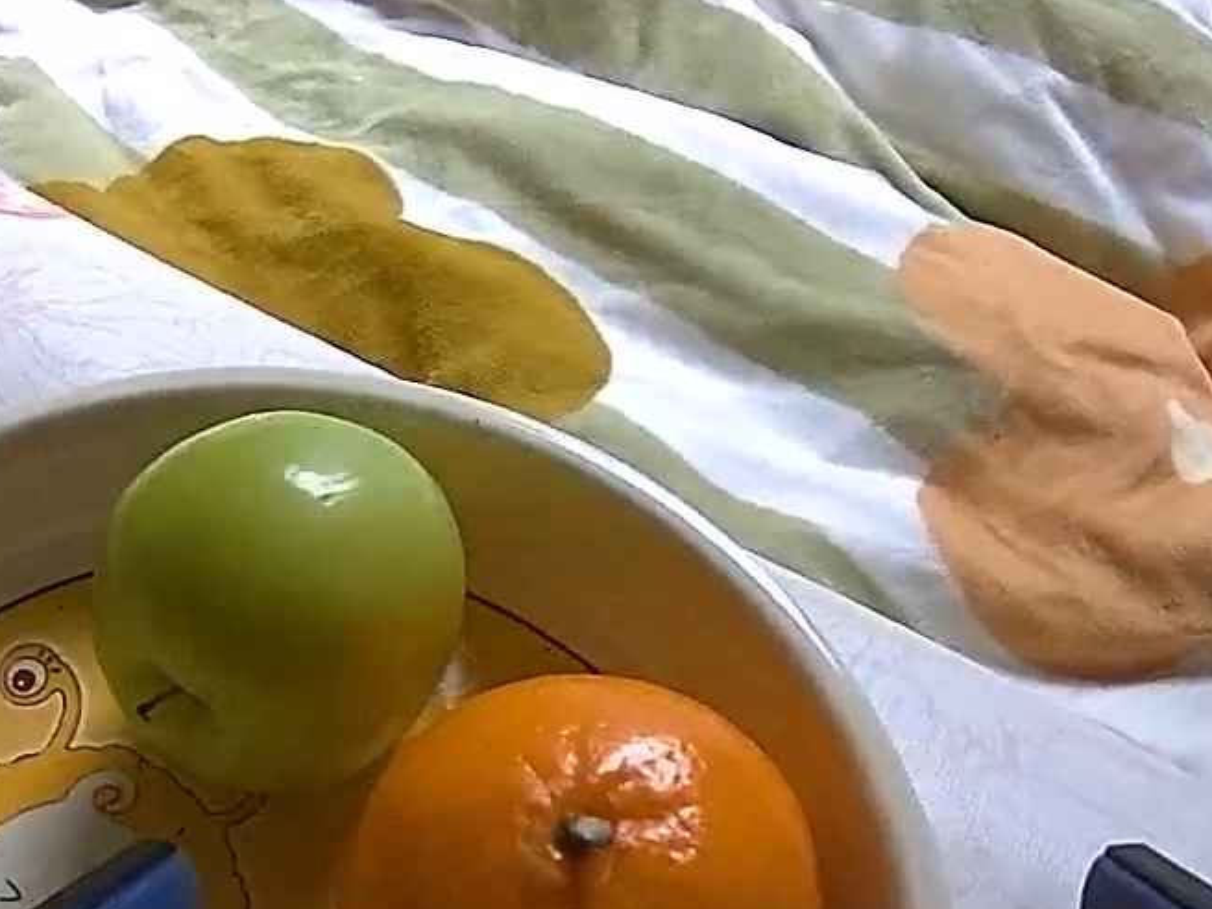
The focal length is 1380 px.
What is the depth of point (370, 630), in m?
0.179
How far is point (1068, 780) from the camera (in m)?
0.235
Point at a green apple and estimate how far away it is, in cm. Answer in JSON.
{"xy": [287, 557], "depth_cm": 17.7}
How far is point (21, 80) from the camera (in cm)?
62.0
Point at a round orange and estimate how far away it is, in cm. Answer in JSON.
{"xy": [584, 908], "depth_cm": 14.9}
